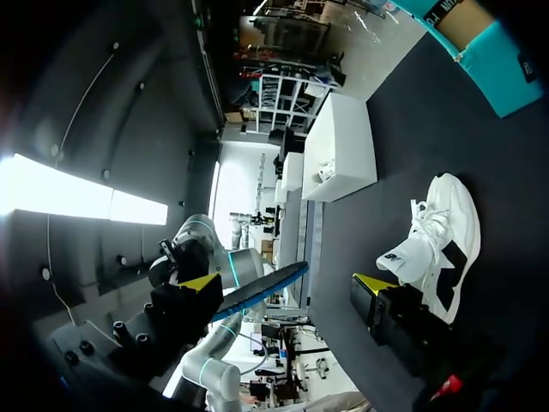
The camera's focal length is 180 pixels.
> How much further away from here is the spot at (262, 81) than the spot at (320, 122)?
81.7 inches
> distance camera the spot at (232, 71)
98.6 inches
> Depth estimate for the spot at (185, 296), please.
2.6 inches
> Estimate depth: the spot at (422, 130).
11.2 inches
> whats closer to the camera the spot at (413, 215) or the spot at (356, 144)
the spot at (413, 215)
